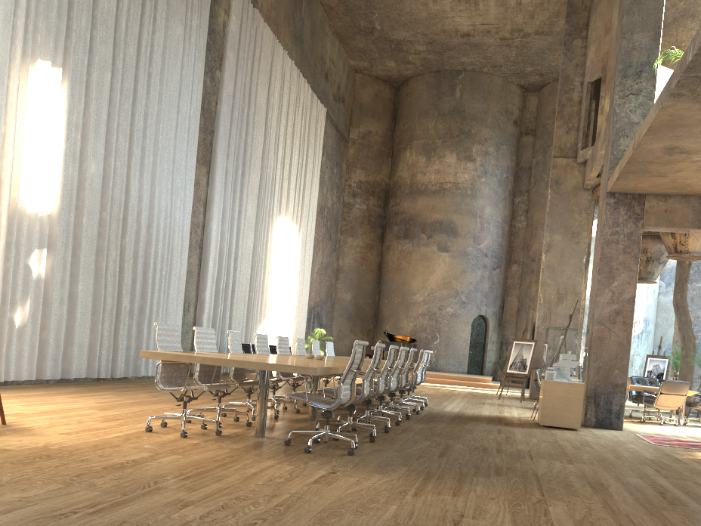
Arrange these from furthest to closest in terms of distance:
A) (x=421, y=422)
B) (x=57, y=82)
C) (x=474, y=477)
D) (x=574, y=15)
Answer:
(x=574, y=15) > (x=57, y=82) > (x=421, y=422) > (x=474, y=477)

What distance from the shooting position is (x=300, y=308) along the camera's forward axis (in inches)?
832

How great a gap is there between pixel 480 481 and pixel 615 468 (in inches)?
80.8

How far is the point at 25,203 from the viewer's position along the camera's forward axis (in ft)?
29.9

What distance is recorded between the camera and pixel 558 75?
25.4 metres

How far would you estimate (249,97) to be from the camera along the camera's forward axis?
651 inches

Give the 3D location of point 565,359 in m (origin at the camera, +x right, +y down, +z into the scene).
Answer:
(8.33, 3.70, 25.32)

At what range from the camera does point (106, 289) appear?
36.0 feet

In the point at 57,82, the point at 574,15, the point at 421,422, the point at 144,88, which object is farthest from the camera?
the point at 574,15

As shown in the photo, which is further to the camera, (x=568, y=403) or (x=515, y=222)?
(x=515, y=222)

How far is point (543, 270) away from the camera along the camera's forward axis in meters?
17.8

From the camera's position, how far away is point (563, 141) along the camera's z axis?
60.1ft

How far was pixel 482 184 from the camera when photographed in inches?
1001

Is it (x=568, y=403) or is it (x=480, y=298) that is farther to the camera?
(x=480, y=298)

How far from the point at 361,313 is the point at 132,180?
15694 millimetres

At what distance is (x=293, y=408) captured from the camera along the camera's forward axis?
938cm

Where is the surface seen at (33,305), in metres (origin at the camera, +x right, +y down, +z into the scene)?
(-4.40, 0.60, 9.30)

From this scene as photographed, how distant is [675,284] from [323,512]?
16.6 meters

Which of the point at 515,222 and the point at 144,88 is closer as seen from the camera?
the point at 144,88

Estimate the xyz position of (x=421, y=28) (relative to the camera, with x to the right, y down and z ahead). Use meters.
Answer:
(2.33, -7.59, 23.06)

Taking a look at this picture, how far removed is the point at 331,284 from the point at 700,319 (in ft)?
43.0

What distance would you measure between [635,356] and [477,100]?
11025 mm

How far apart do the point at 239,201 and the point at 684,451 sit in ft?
36.9
